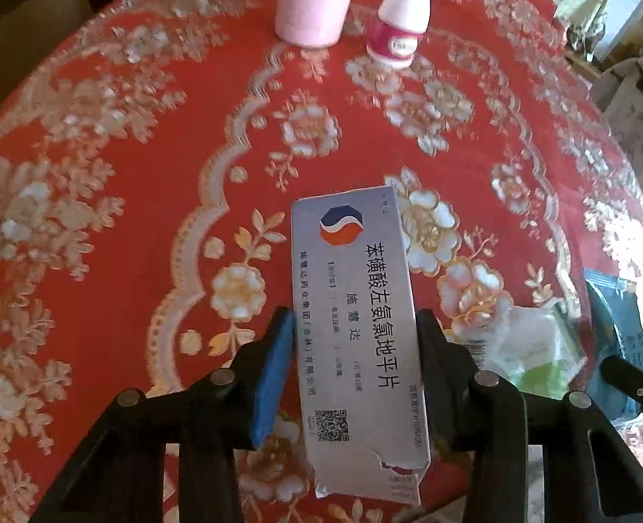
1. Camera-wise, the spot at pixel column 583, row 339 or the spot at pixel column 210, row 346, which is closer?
the spot at pixel column 210, row 346
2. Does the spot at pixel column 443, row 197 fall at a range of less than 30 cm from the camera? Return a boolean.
true
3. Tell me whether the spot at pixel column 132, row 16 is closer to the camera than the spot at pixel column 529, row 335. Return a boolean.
false
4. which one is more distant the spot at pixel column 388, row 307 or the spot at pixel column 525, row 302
the spot at pixel column 525, row 302
